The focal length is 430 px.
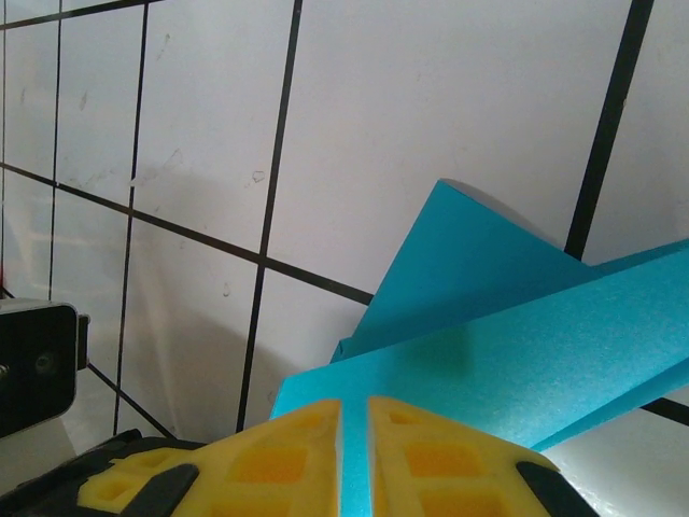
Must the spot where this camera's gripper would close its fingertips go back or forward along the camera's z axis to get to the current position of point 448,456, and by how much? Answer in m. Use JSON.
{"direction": "back", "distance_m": 0.022}

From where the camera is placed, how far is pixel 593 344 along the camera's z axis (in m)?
0.082

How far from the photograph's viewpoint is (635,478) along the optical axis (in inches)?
3.61

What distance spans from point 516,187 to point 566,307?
34 mm

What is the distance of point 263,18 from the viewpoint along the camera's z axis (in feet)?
0.497

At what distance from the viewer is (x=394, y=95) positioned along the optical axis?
122 millimetres

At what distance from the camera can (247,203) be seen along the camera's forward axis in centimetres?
16.2

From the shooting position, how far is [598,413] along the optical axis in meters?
0.093

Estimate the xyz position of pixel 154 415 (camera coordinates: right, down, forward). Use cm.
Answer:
(-9.5, 7.6, 21.2)

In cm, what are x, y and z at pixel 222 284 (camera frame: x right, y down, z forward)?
(-5.0, 0.9, 17.4)

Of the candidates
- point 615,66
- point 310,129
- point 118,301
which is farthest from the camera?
point 118,301

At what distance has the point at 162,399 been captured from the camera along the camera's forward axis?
207 millimetres

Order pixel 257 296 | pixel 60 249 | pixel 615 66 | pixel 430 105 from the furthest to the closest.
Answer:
pixel 60 249, pixel 257 296, pixel 430 105, pixel 615 66

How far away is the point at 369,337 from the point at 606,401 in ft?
0.205

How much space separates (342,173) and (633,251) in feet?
0.264

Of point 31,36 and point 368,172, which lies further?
point 31,36

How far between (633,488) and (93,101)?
0.928 feet

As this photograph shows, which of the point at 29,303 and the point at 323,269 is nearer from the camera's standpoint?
the point at 323,269

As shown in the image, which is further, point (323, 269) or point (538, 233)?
point (323, 269)

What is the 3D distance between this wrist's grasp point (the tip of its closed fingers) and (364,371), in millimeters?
15

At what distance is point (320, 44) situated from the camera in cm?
13.7

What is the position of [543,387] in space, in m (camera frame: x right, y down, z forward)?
(0.041, 0.025, 0.087)

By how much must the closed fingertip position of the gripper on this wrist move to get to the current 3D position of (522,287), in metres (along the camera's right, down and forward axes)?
(0.040, -0.029, 0.007)

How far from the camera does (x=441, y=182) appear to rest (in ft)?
0.373

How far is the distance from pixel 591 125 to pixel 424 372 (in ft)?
0.218

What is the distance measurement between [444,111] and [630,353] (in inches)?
2.84

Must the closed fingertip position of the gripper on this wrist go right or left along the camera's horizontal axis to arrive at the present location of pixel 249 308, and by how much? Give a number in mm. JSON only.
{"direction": "left", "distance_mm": 39}
